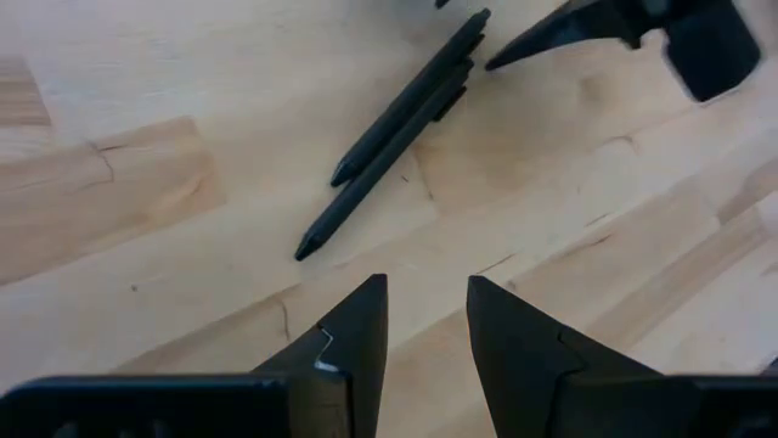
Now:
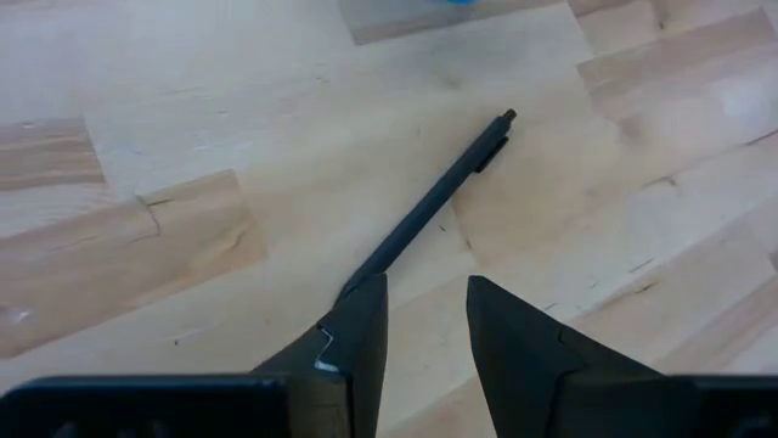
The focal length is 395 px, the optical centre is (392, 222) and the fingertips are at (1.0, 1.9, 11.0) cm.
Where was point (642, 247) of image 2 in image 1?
[600, 202]
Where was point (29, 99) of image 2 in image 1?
out of view
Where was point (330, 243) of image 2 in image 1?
[290, 192]
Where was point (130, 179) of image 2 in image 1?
[79, 123]
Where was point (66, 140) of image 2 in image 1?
[8, 80]
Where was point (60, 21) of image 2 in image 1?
out of view
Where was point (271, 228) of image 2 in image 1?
[229, 175]
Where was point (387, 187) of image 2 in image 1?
[345, 137]
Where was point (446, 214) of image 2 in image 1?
[408, 165]
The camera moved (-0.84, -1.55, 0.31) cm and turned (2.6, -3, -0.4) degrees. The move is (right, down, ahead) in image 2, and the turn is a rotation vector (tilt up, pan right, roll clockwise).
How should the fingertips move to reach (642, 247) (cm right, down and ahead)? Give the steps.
Match in image 1: (600, 202)
Lens distortion: small
With the camera's turn undone = (600, 202) rotated by (-2.6, 3, 0.4) degrees = (627, 221)
Parallax in y = 221 - 247 = -26 px
Pixels from centre = 221 - 222 = -1 px
Depth = (focal length * move down - pixels from centre * move ahead) / parallax = (395 * (-1.55) - (-1) * 0.31) / (-26) = (-612.25 - (-0.31)) / (-26) = -611.94 / (-26) = 23.5 cm
Right of the camera = (x - centre x) * depth / focal length = (642 - 392) * 23.5 / 395 = 14.9 cm
Down from the camera = (y - centre y) * depth / focal length = (247 - 222) * 23.5 / 395 = 1.5 cm
From the fingertips = (right, down, depth) - fingertips = (14.9, 1.5, 23.5) - (1.0, 1.9, 11.0) = (13.9, -0.4, 12.5) cm
Between the fingers? no
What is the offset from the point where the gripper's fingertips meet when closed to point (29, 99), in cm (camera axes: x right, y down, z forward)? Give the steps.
Match in image 1: out of view, so can't triangulate
Depth by eye ≈ 16.0 cm
Right of the camera ≈ -14.9 cm
Down from the camera ≈ -5.1 cm
From the fingertips = (right, down, depth) - fingertips = (-14.9, -5.1, 16.0) - (1.0, 1.9, 11.0) = (-15.9, -7.0, 5.0) cm
Between the fingers? no
